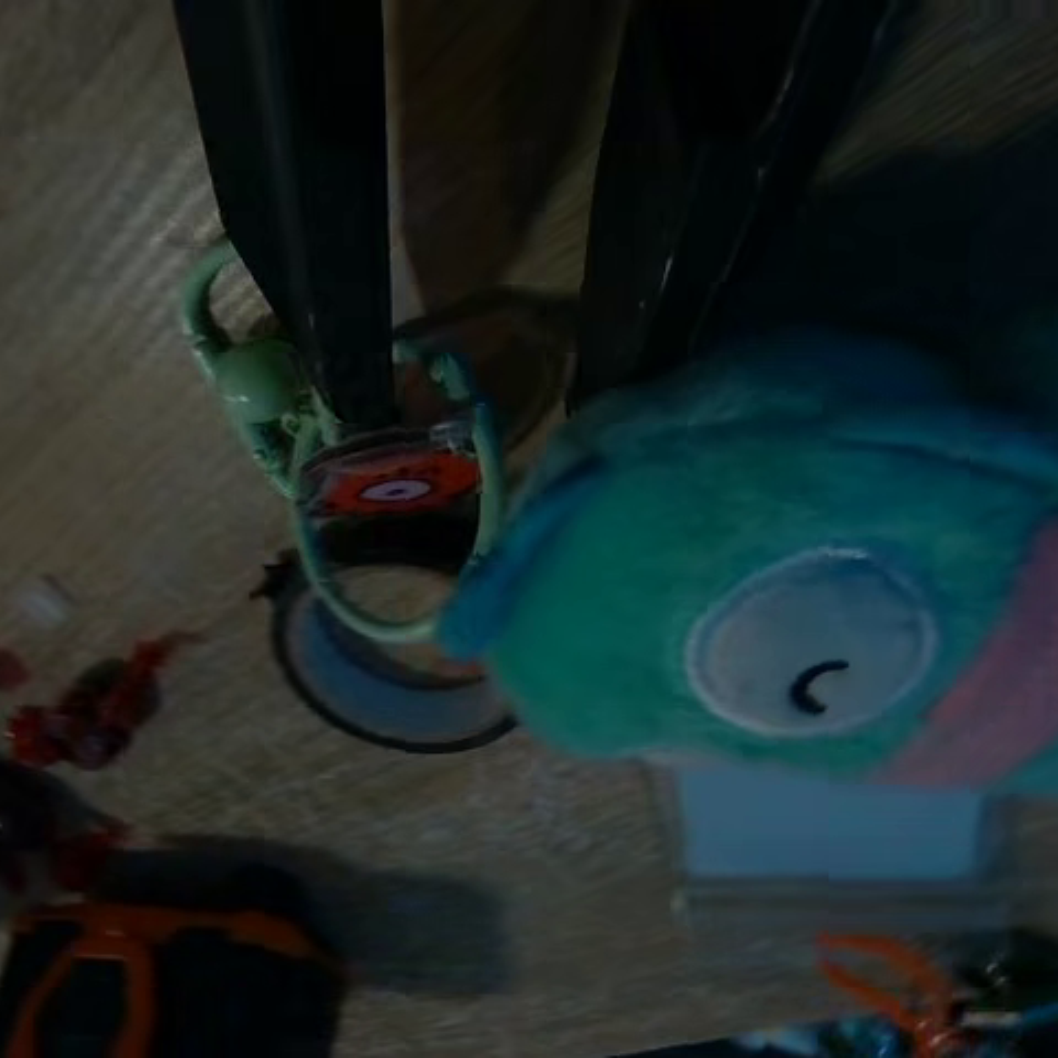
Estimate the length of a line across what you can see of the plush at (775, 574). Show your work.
Actual span: about 4.4 cm
Edge pixels: (775, 333), (775, 763)
Apparent span = 763 - 333 = 430 px
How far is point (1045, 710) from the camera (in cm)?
8.4
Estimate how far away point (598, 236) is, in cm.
9.2
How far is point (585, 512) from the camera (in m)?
0.084
